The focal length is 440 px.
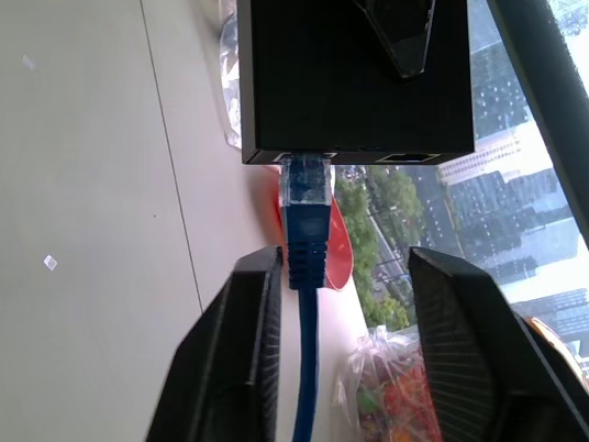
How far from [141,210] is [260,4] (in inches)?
8.01

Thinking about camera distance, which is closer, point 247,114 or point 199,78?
point 247,114

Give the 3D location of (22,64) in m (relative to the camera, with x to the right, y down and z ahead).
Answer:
(-0.147, -0.085, 0.227)

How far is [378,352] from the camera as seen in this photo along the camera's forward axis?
0.480m

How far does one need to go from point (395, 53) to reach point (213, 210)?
28.2cm

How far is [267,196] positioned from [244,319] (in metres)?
0.420

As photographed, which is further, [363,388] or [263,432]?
[363,388]

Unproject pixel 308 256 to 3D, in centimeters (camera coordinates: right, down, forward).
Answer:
(0.3, 0.9, 11.2)

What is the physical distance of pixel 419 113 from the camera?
4.25 inches

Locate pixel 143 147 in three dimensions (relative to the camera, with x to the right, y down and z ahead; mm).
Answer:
(-109, -53, 307)

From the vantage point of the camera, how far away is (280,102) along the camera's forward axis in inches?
3.98

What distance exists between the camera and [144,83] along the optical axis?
34.3cm

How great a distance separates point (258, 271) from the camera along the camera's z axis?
85 millimetres

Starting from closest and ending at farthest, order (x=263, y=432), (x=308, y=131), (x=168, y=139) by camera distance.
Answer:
1. (x=263, y=432)
2. (x=308, y=131)
3. (x=168, y=139)

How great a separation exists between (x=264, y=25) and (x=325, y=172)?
0.037 meters

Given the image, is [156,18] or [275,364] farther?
[156,18]

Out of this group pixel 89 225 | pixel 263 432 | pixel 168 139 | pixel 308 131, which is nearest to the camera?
pixel 263 432

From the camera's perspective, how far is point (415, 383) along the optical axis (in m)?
0.418

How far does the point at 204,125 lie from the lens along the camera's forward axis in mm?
410

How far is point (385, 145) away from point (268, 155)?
0.092 feet

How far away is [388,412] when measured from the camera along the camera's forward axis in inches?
16.62

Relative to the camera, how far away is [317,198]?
107mm

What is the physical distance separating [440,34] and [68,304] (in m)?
0.185
